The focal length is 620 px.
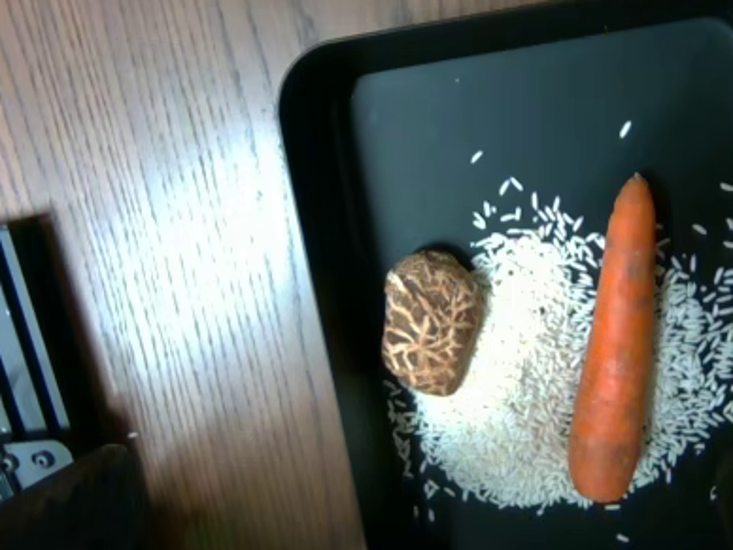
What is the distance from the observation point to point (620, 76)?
23.0 cm

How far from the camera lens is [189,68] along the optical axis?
0.28 metres

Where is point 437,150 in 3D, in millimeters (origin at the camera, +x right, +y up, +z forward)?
(30, 53, 256)

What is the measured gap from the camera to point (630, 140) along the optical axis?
0.23 meters

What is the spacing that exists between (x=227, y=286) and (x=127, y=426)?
0.10 meters

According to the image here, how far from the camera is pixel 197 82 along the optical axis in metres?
0.28

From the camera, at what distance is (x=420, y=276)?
253 millimetres

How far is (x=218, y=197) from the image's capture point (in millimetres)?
290

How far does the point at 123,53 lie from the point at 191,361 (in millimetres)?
148

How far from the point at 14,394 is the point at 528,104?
0.927 ft

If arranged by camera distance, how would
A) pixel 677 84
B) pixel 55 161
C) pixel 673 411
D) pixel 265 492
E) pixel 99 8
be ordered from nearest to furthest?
pixel 677 84 → pixel 673 411 → pixel 99 8 → pixel 55 161 → pixel 265 492

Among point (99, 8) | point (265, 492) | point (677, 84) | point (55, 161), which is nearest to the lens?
point (677, 84)

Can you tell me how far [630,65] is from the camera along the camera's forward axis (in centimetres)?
22.8

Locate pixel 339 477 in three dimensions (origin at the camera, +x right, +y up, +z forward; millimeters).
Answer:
(-13, -102, 317)

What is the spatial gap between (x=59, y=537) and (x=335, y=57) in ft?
0.63

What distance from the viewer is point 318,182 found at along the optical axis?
0.25m

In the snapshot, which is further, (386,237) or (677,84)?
(386,237)

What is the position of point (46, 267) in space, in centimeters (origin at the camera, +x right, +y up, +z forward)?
(-15.5, 0.4, 31.7)

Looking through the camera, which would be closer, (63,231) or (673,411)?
(673,411)

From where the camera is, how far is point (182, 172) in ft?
0.96

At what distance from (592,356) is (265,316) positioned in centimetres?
15.2

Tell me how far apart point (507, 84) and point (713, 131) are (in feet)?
0.27

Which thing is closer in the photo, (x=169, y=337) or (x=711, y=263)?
(x=711, y=263)
